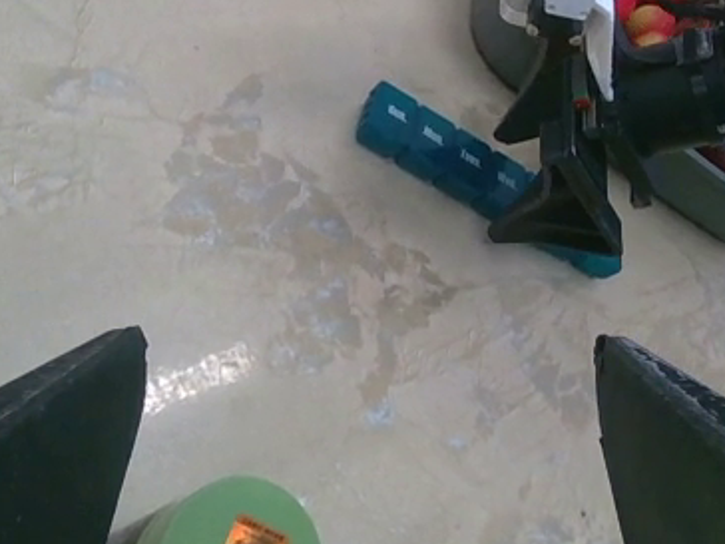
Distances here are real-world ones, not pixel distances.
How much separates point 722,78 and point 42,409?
341 millimetres

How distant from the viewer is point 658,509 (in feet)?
0.360

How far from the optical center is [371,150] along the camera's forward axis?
460 mm

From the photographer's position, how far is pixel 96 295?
1.117 feet

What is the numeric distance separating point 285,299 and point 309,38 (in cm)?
17.7

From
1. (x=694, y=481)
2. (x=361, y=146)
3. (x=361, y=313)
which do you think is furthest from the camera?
(x=361, y=146)

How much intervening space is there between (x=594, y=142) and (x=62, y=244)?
25.1cm

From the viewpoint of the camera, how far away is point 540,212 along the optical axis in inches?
16.49

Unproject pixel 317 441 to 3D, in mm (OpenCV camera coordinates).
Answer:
(-20, 78, 368)

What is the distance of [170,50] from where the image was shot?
413 mm

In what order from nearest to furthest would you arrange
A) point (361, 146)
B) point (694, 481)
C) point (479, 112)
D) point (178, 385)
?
point (694, 481)
point (178, 385)
point (361, 146)
point (479, 112)

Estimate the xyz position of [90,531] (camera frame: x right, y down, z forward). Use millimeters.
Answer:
(-43, 40, 127)

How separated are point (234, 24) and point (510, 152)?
20.7cm

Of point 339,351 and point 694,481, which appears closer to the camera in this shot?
point 694,481

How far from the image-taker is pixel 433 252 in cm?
45.5

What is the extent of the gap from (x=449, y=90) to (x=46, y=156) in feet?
0.892

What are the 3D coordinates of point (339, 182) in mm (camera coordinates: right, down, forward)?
(-13, -51, 438)

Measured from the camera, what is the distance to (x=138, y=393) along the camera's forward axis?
0.487 feet

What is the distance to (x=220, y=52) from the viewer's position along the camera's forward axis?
0.430 meters

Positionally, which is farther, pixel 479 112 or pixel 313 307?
pixel 479 112

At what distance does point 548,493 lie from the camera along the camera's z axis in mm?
429

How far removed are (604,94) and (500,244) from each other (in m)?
0.148

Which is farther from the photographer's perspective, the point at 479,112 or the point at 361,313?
the point at 479,112
